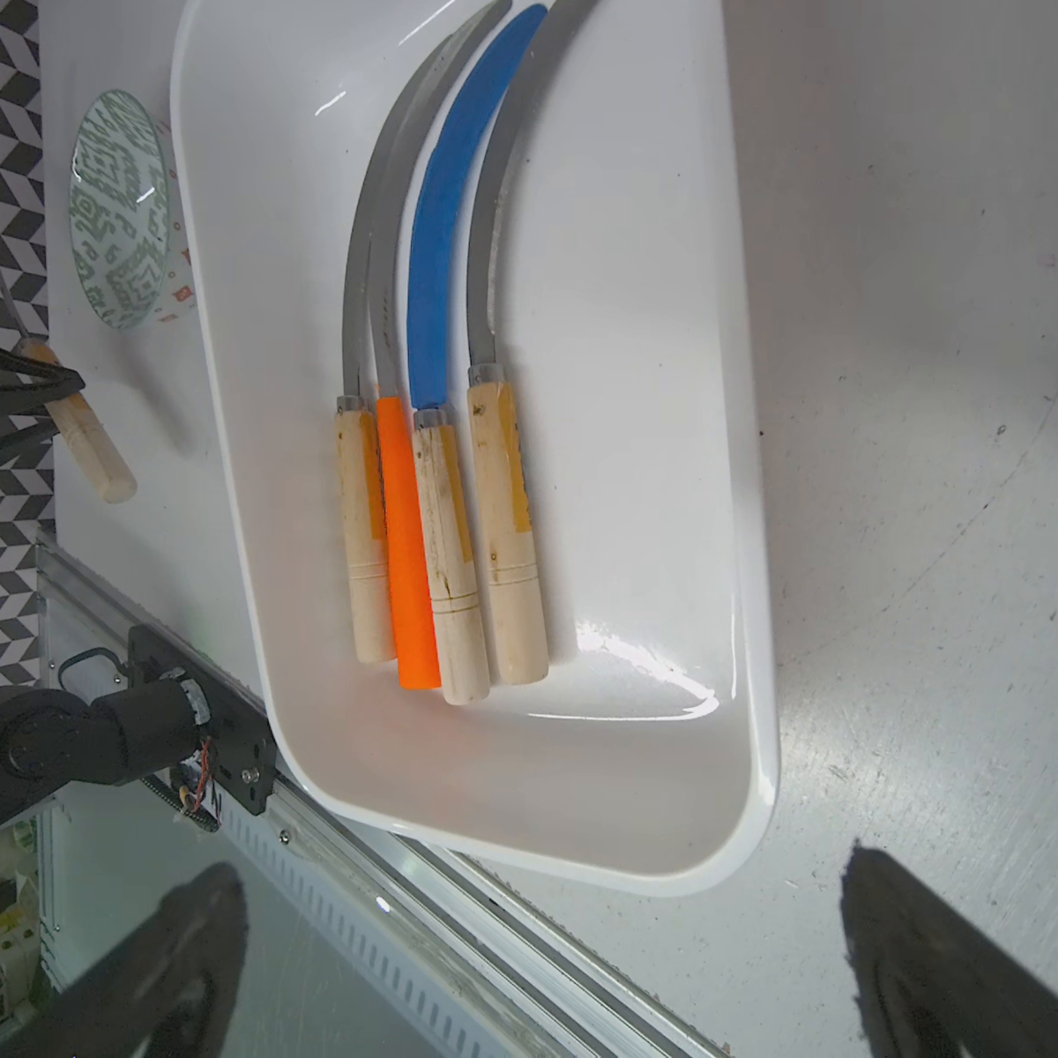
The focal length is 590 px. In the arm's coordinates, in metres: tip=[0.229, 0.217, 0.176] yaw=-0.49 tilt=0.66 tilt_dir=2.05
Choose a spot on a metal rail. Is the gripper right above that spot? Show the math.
Metal rail: pixel (441, 915)
Spot straight below the gripper: (727, 651)
Gap right in the image ≈ -0.148 m
Gap up in the image ≈ -0.171 m
Image right, in the arm's axes = (cos(yaw), sin(yaw)) = (cos(-0.49), sin(-0.49)) = (0.882, -0.471)
Image up, in the arm's axes = (-sin(yaw), cos(yaw)) = (0.471, 0.882)
Move = gap right × image right + gap up × image up = -0.148 × (0.882, -0.471) + (-0.171) × (0.471, 0.882) = (-0.211, -0.081) m
Goal = tip + move = (0.229, 0.217) + (-0.211, -0.081) = (0.018, 0.136) m
Distance to move = √((-0.211)² + (-0.081)²) = 0.226 m
Lined up (within 0.02 m)? 0.226 ≥ 0.02, so no
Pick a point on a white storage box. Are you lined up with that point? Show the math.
White storage box: pixel (668, 457)
Spot straight below the gripper: (727, 651)
Gap right in the image ≈ -0.025 m
Gap up in the image ≈ 0.070 m
Image right, in the arm's axes = (cos(yaw), sin(yaw)) = (cos(-0.49), sin(-0.49)) = (0.882, -0.471)
Image up, in the arm's axes = (-sin(yaw), cos(yaw)) = (0.471, 0.882)
Move = gap right × image right + gap up × image up = -0.025 × (0.882, -0.471) + 0.070 × (0.471, 0.882) = (0.011, 0.074) m
Goal = tip + move = (0.229, 0.217) + (0.011, 0.074) = (0.240, 0.291) m
Distance to move = √(0.011² + 0.074²) = 0.075 m
Lined up (within 0.02 m)? 0.075 ≥ 0.02, so no
